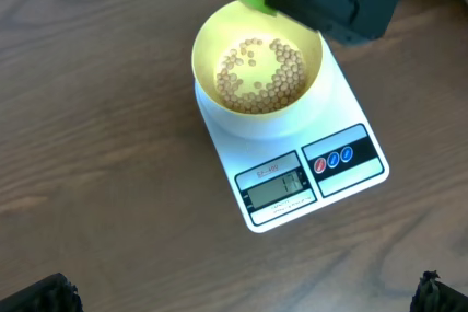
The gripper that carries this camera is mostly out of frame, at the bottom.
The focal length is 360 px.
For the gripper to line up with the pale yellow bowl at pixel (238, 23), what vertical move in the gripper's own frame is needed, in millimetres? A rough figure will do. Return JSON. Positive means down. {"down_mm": -52}
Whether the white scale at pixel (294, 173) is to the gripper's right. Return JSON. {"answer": true}
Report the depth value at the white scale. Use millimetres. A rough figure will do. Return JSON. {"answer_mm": 355}
